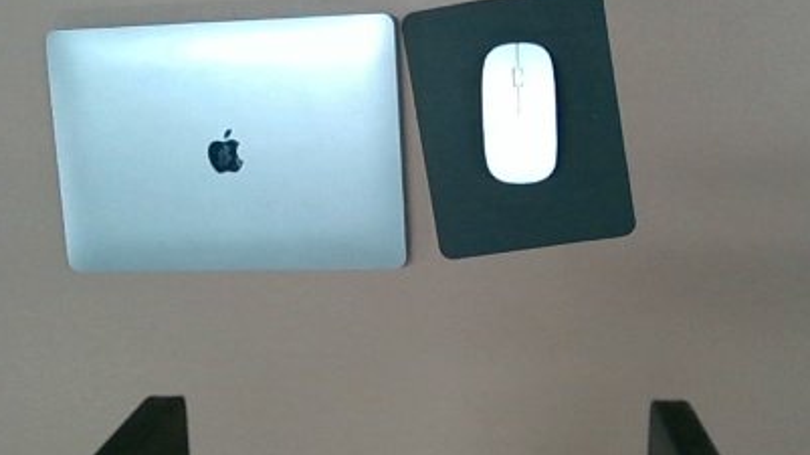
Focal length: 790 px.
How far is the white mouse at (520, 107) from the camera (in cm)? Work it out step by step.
Real size ≈ 11.1 cm
Edges: (520, 43), (520, 183)
Size in the image = 183 - 43 = 140 px
Distance = focal length × real size / size in the image = 790 × 11.1 / 140 = 62.6 cm
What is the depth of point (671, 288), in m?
0.647
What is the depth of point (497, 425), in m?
0.675
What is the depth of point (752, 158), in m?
0.629
